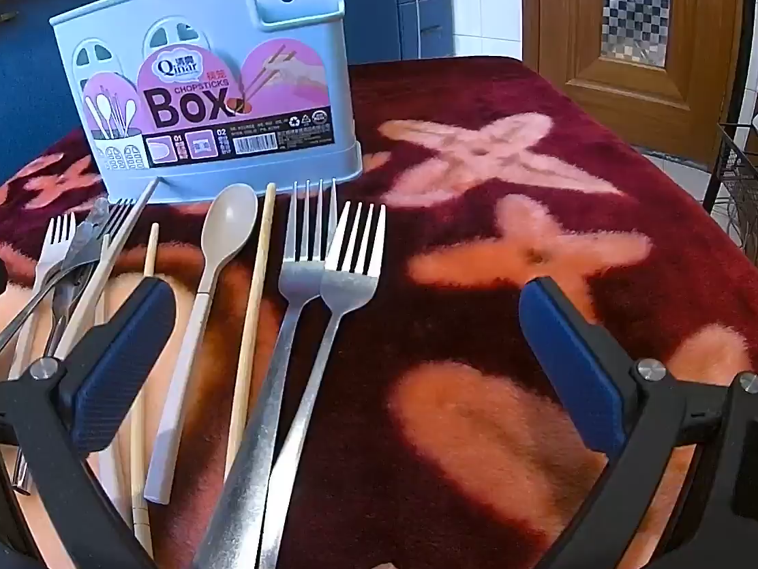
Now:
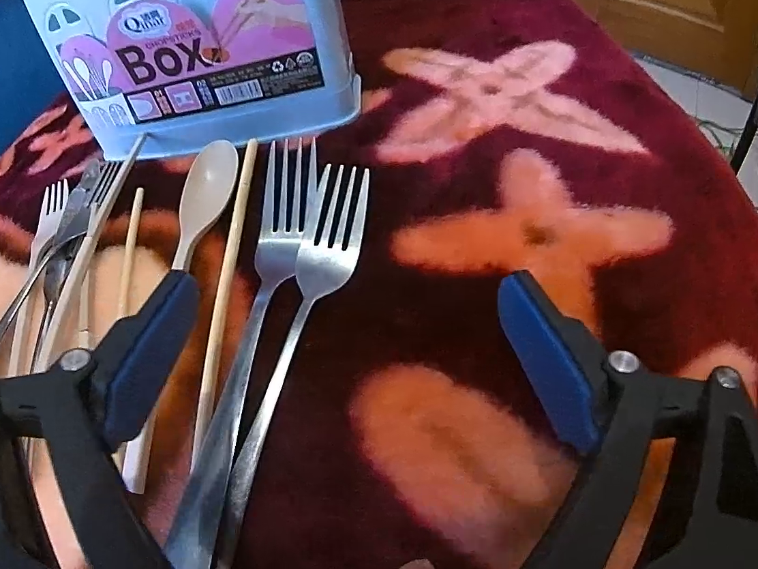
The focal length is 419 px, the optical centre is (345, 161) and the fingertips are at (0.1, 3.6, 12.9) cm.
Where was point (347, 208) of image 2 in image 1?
[366, 239]
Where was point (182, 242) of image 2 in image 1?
[207, 270]
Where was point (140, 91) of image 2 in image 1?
[159, 134]
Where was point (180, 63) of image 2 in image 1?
[205, 110]
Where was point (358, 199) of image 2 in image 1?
[376, 232]
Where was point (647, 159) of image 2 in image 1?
[622, 198]
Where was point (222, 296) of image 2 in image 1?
[252, 315]
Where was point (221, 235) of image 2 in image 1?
[244, 264]
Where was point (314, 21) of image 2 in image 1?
[331, 83]
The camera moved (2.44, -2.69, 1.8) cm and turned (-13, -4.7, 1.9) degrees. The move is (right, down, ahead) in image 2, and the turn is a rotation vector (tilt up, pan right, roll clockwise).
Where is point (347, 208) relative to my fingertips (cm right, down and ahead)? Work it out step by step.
Same point in image 1: (366, 239)
Lens distortion: small
With the camera's turn undone = (366, 239) rotated by (13, 4.7, -1.9) degrees = (401, 142)
Parallax in y = 142 - 208 = -66 px
Pixels from centre = 142 - 161 = -19 px
Depth = (focal length × move down - pixels from centre × move ahead) / parallax = (419 × (-2.69) - (-19) × 1.8) / (-66) = (-1127.11 - (-34.2)) / (-66) = -1092.91 / (-66) = 16.6 cm
Right of the camera = (x - centre x) × depth / focal length = (347 - 345) × 16.6 / 419 = 0.1 cm
Down from the camera = (y - centre y) × depth / focal length = (208 - 161) × 16.6 / 419 = 1.9 cm
From the fingertips = (right, down, depth) - fingertips = (0.1, 1.9, 16.6) - (0.1, 3.6, 12.9) = (0.0, -1.7, 3.7) cm
Between the fingers? no
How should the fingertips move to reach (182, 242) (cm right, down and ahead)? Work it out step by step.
Same point in image 1: (207, 270)
Lens distortion: small
With the camera's turn undone = (207, 270) rotated by (13, 4.7, -1.9) degrees = (250, 175)
Parallax in x = 250 - 182 = 68 px
Pixels from centre = 250 - 345 = -95 px
Depth = (focal length × move right - pixels from centre × move ahead) / parallax = (419 × 2.44 - (-95) × 1.8) / 68 = (1022.36 - (-171)) / 68 = 1193.36 / 68 = 17.5 cm
Right of the camera ≈ -7.3 cm
Down from the camera ≈ 3.6 cm
From the fingertips = (right, down, depth) - fingertips = (-7.3, 3.6, 17.5) - (0.1, 3.6, 12.9) = (-7.4, 0.0, 4.6) cm
Between the fingers? no
